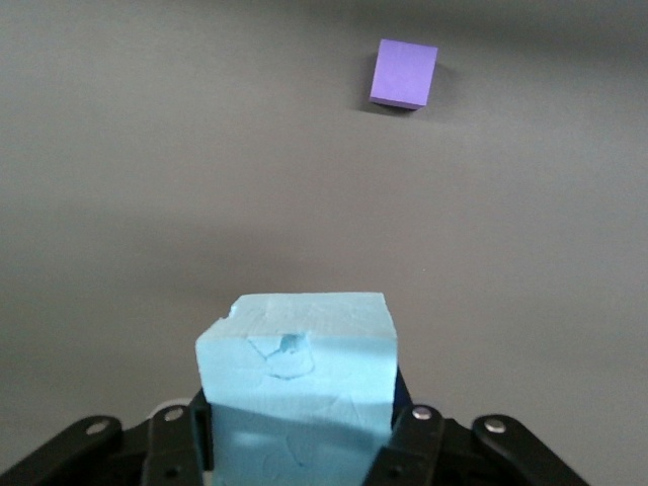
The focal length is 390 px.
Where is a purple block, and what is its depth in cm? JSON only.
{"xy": [403, 71], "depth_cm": 42.5}
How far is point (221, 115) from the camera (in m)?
0.505
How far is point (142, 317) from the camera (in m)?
0.583
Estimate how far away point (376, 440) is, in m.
0.120
